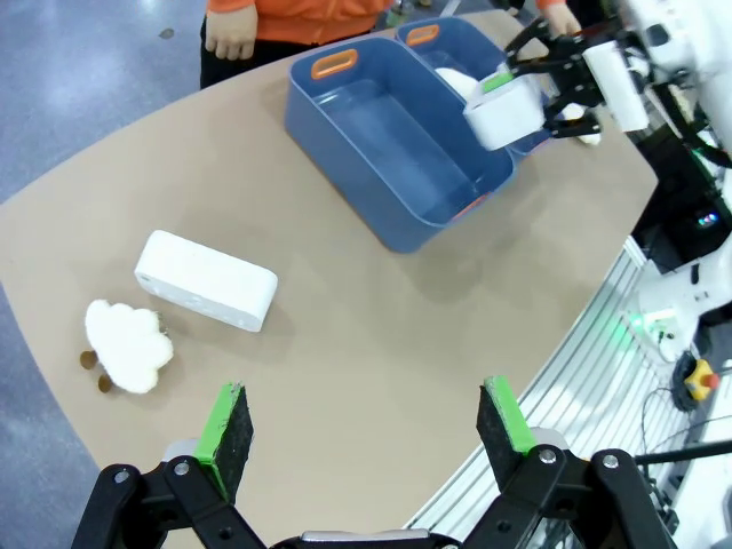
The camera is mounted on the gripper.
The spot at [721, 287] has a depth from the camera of 64.2 centimeters.
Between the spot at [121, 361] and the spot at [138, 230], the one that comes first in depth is the spot at [121, 361].
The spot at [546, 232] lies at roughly 62.2 centimeters from the camera.
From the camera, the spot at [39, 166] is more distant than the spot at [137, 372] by 87.8 centimeters.
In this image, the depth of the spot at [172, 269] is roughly 35.5 centimeters.
